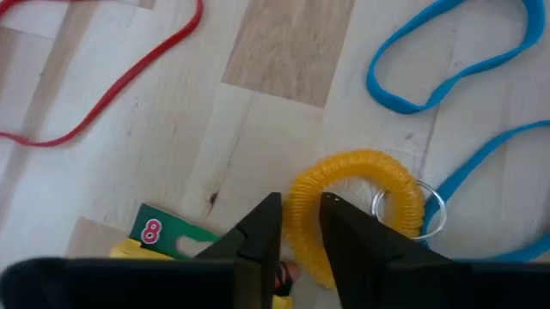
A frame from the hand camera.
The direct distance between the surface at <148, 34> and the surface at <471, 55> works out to 14.0 cm.
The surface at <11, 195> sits 12.6 cm from the camera.
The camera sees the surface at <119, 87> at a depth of 12.6 cm.
